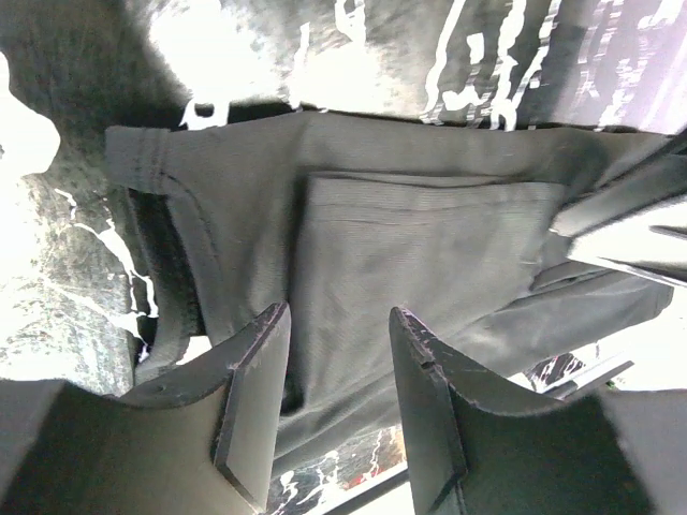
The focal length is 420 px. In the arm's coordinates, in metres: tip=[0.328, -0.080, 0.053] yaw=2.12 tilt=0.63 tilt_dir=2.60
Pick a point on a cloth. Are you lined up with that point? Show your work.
Cloth: at (347, 217)
Spot straight below the gripper: (312, 286)
Error right in the picture ≈ 0.016 m
Error up in the picture ≈ 0.026 m
Picture right, in the arm's axes = (cos(yaw), sin(yaw)) = (cos(2.12), sin(2.12)) = (-0.522, 0.853)
Picture up, in the arm's axes = (-sin(yaw), cos(yaw)) = (-0.853, -0.522)
Move = error right * picture right + error up * picture up = 0.016 * (-0.522, 0.853) + 0.026 * (-0.853, -0.522) = (-0.031, 0.000) m
Goal = tip + move = (0.328, -0.080) + (-0.031, 0.000) = (0.297, -0.080) m
Distance to move = sqrt((-0.031)^2 + 0.000^2) = 0.031 m
Lined up (within 0.02 m)? 0.031 >= 0.02, so no
